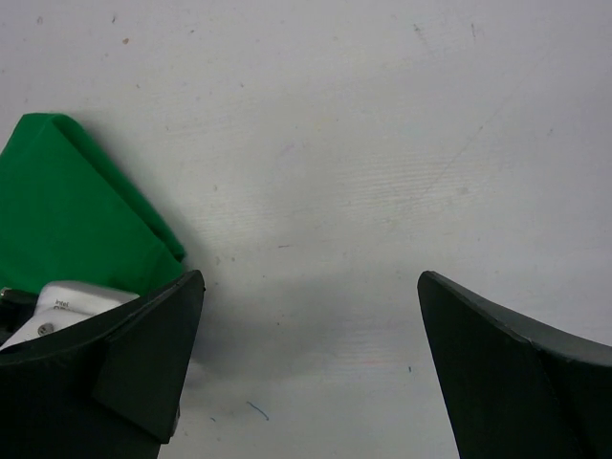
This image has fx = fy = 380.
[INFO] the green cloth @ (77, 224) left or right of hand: left
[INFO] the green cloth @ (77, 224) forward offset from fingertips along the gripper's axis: 12 cm
